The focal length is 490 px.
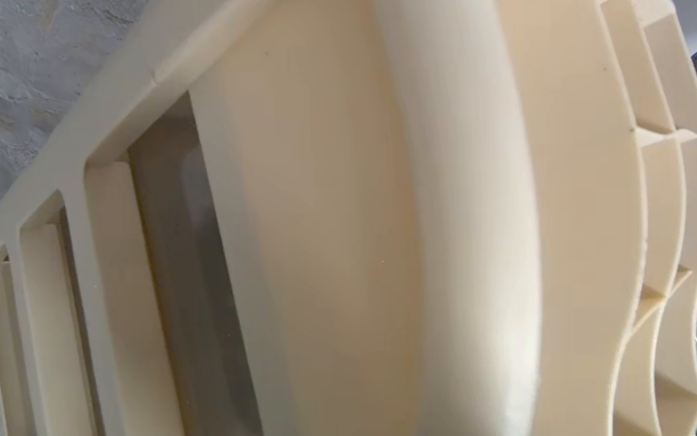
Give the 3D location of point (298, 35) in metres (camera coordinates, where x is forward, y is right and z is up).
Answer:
(0.096, -0.011, 0.033)

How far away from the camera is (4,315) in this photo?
0.711 ft

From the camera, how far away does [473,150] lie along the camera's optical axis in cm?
7.3

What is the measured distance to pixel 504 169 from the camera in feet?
0.242

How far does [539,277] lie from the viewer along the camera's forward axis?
0.077 m

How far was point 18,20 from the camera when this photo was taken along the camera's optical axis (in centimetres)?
29.2

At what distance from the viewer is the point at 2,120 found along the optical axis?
0.882 feet

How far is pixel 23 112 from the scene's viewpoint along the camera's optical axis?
280mm

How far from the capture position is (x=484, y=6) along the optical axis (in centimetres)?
7.5

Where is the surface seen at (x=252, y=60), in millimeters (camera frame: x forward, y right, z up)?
(104, -21, 31)

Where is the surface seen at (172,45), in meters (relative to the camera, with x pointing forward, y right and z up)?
(0.109, -0.041, 0.037)

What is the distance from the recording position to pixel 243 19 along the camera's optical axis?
0.101 metres
